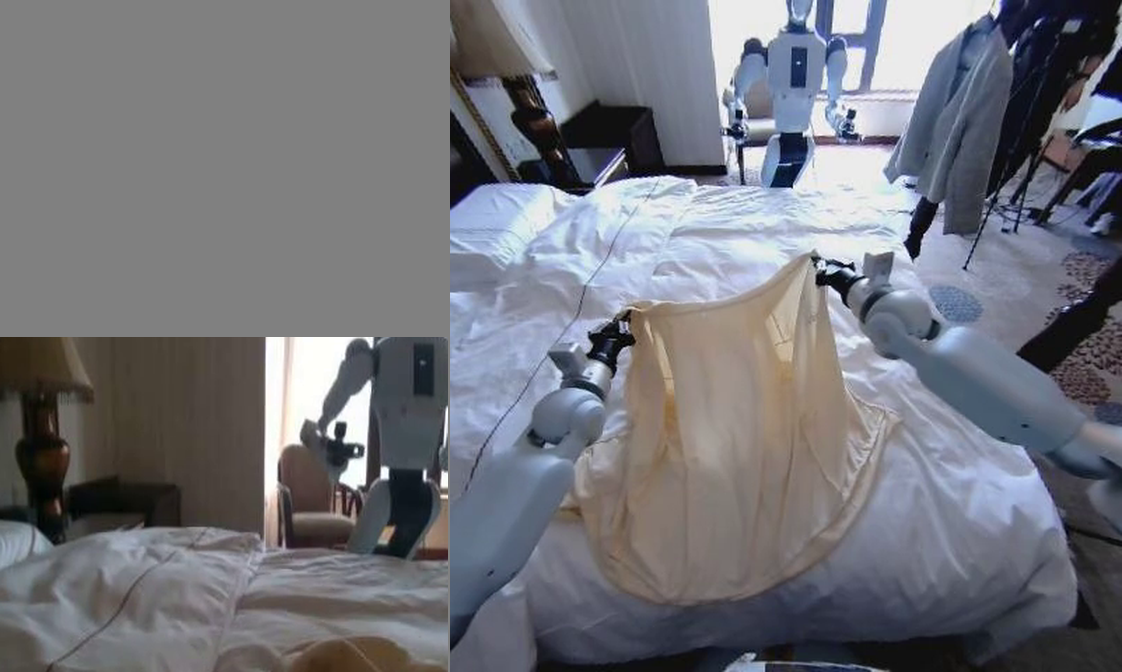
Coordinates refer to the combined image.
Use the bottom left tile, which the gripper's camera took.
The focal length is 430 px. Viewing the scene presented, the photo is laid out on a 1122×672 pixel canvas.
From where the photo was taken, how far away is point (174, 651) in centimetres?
61.3

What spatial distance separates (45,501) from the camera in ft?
6.189

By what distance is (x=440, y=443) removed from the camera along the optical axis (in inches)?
67.37

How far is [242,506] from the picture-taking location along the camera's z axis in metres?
3.270

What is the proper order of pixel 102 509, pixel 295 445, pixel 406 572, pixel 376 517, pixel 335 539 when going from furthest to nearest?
pixel 295 445 > pixel 335 539 > pixel 102 509 > pixel 376 517 > pixel 406 572

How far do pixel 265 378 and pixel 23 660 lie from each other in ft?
9.489

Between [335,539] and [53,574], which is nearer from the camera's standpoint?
[53,574]

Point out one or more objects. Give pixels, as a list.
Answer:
- shirt [384,671]

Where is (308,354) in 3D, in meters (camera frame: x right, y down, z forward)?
(0.819, -1.072, 4.188)

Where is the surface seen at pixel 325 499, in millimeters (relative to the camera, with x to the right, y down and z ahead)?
(827, -26, 3448)

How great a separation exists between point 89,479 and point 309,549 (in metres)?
1.883

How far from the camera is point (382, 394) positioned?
1.607 meters

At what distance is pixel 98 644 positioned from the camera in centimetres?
59.3

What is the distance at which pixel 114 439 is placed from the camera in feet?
10.775

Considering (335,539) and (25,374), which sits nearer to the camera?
(25,374)

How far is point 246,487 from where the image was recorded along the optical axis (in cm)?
326.9

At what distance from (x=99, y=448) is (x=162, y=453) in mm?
460

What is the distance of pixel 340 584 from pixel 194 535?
0.484 metres
